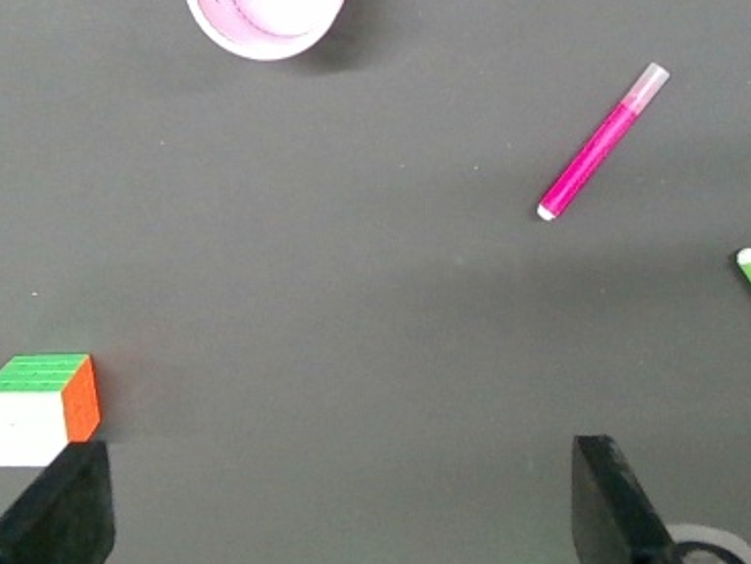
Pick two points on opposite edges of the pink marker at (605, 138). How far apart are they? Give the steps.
Real span ≈ 13.5 cm
Edge pixels: (541, 218), (662, 67)
Apparent span = sqrt((662 - 541)^2 + (218 - 67)^2) = 193 px
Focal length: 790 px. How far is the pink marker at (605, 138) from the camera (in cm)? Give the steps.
Distance = focal length * real span / apparent span = 790 * 13.5 / 193 = 55.3 cm
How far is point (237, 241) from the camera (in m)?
0.585
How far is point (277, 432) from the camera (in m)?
0.627
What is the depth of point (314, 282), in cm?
59.4
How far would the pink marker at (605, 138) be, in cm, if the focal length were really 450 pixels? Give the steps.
Distance = focal length * real span / apparent span = 450 * 13.5 / 193 = 31.5 cm
